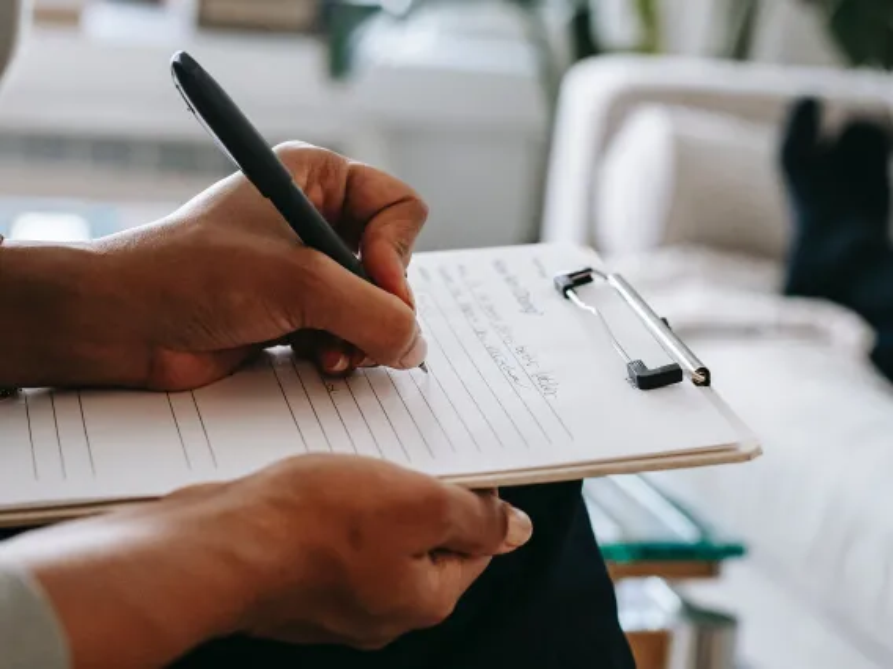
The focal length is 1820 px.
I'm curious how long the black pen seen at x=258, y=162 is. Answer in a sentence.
The true length of the black pen seen at x=258, y=162, not its pixel size, is 0.132 m.
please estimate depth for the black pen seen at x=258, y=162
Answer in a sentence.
The camera is separated from the black pen seen at x=258, y=162 by 0.600 m.
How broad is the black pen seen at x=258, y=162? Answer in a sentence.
For the black pen seen at x=258, y=162, the width is 0.012 m.
